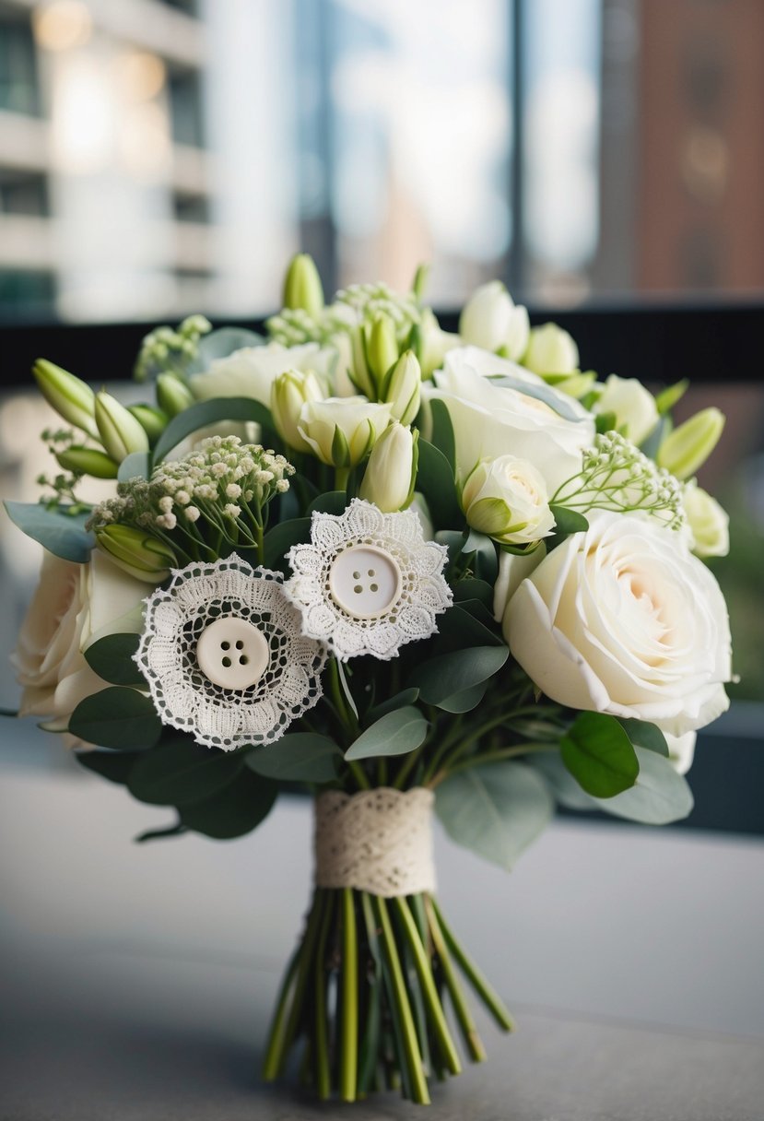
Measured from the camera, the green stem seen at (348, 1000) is 59.5 cm away.
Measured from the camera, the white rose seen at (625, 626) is 53.1 cm away.
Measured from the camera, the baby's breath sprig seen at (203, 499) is 52.9 cm away.
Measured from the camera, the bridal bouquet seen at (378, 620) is 52.5 cm away.
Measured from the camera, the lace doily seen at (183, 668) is 53.9 cm away.
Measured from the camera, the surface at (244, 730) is 53.1 cm away.
